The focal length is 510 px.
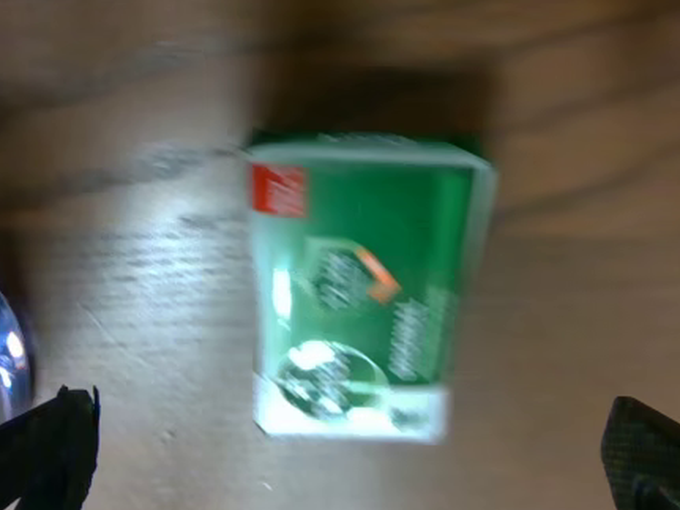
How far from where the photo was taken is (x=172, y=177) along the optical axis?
0.460ft

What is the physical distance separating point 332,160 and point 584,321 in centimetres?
10.5

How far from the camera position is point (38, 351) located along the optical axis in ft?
0.564

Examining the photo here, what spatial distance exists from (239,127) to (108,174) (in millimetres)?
39

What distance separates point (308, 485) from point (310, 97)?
15.3 cm

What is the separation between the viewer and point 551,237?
0.486 ft

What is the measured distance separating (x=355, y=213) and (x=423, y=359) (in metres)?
0.044

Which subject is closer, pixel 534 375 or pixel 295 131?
pixel 295 131

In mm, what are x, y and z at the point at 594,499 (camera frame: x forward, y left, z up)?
(209, -105, -101)

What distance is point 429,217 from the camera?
0.378 feet

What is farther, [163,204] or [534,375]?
[534,375]

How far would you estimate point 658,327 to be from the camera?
16.5cm

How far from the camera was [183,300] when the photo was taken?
16.1 cm

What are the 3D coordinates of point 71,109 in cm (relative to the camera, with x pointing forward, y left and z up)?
(13.1, 6.9, 3.7)

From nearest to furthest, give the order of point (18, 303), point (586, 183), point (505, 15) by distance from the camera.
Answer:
1. point (505, 15)
2. point (586, 183)
3. point (18, 303)

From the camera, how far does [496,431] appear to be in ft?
0.622

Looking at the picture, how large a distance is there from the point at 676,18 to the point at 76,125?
15.1 cm

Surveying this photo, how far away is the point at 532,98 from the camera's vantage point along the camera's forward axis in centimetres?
12.8

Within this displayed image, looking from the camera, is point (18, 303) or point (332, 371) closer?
point (332, 371)

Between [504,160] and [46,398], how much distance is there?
17.3 cm

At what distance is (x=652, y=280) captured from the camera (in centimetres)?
15.6

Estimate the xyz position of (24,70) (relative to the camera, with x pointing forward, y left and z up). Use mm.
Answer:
(126, 78, 46)

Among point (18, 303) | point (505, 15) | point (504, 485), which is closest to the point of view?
point (505, 15)
